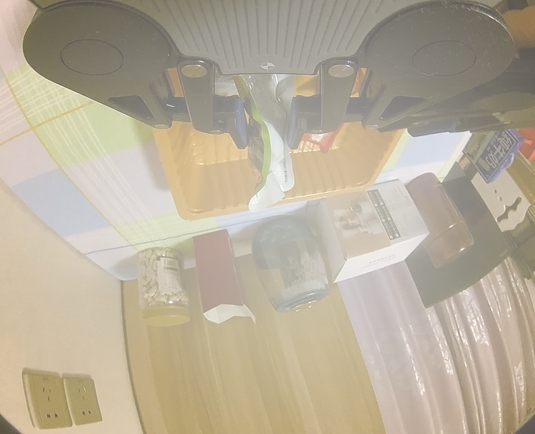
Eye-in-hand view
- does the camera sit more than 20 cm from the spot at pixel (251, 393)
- yes
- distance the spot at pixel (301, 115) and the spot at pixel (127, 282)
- ~61.4 cm
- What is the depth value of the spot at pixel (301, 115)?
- ~9.3 cm
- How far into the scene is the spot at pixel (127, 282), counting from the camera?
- ~53.0 cm
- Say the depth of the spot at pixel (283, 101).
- ~12.4 cm
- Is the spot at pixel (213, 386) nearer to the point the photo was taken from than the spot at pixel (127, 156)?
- no
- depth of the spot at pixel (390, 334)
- ~114.7 cm
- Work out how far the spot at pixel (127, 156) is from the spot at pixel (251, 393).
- ~47.5 cm
